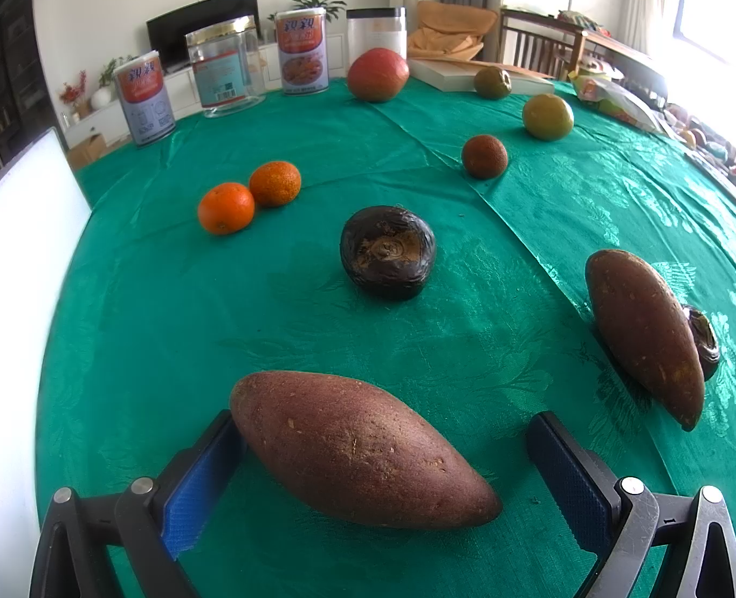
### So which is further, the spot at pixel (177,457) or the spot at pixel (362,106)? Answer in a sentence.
Comparing how far the spot at pixel (177,457) and the spot at pixel (362,106) are from the camera, the farther is the spot at pixel (362,106).

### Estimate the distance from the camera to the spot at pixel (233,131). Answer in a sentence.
The range from the camera to the spot at pixel (233,131) is 30.2 centimeters.

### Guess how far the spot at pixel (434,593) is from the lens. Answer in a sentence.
From where the picture was taken, the spot at pixel (434,593) is about 7.1 centimeters away.

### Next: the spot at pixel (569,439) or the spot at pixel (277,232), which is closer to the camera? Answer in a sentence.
Between the spot at pixel (277,232) and the spot at pixel (569,439), the nearer to the camera turns out to be the spot at pixel (569,439).

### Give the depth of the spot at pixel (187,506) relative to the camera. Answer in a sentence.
From the lens, the spot at pixel (187,506) is about 6.5 centimeters away.

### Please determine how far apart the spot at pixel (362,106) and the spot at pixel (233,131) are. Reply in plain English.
Straight-line distance, the spot at pixel (362,106) to the spot at pixel (233,131): 14.1 centimeters.

